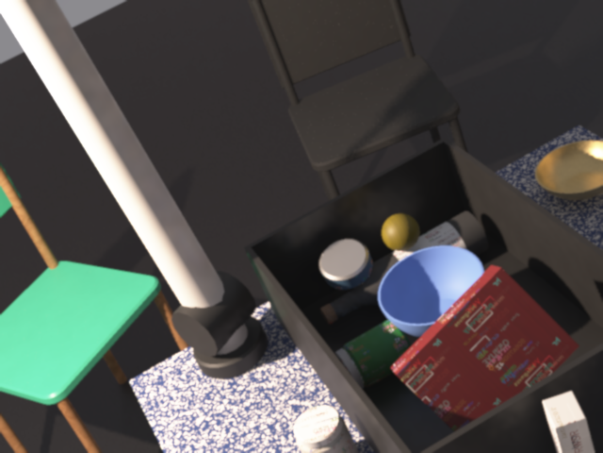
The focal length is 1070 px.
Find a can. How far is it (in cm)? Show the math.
Location: (346, 264)
Edge pixels: (323, 275), (369, 253)
Size in the image = sqrt((369 - 323)^2 + (275 - 253)^2) = 51 px
Real size: about 8.4 cm
Depth = focal length * real size / size in the image = 1070 * 8.4 / 51 = 176.2 cm
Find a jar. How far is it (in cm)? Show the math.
Location: (374, 353)
Edge pixels: (363, 333), (388, 375)
Size in the image = sqrt((388 - 363)^2 + (375 - 333)^2) = 49 px
Real size: about 7.3 cm
Depth = focal length * real size / size in the image = 1070 * 7.3 / 49 = 159.4 cm
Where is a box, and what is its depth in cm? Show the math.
Location: (483, 350)
Edge pixels: (432, 409), (537, 304)
Size in the image = sqrt((537 - 432)^2 + (409 - 304)^2) = 148 px
Real size: about 20.2 cm
Depth = focal length * real size / size in the image = 1070 * 20.2 / 148 = 146.0 cm
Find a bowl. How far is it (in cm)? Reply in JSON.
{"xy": [573, 171], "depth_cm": 192.7}
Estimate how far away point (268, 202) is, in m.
3.74
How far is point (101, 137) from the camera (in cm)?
158.8
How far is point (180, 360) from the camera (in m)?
1.88
